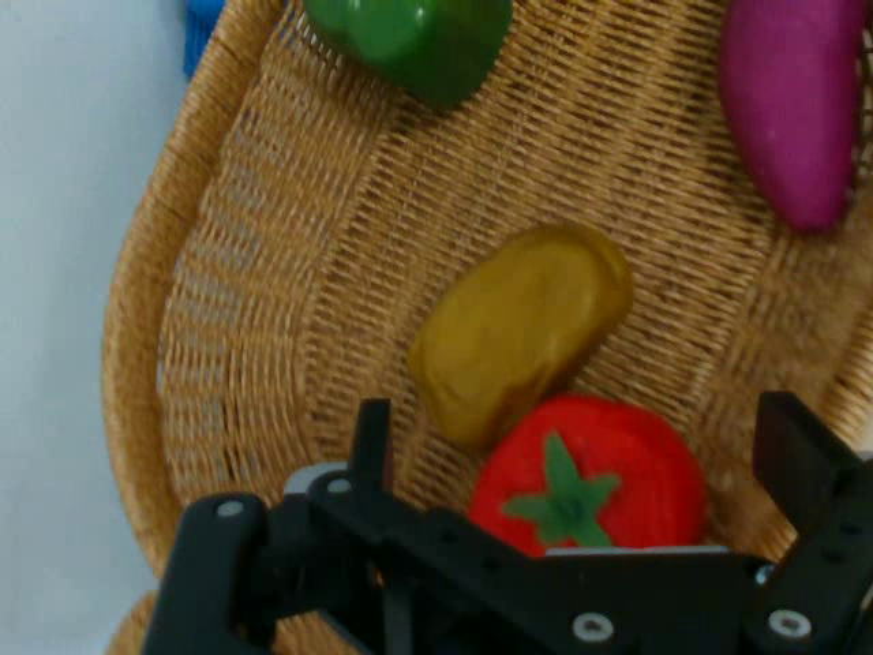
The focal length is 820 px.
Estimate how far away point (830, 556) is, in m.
0.110
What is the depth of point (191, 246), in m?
0.342
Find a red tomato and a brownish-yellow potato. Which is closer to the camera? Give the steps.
Red tomato: at (594, 471), depth: about 24.7 cm
Brownish-yellow potato: at (520, 329), depth: about 27.8 cm
Depths: 24.7 < 27.8
Answer: red tomato
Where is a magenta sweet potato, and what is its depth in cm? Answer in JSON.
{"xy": [795, 104], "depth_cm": 28.0}
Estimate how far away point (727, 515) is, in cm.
27.5
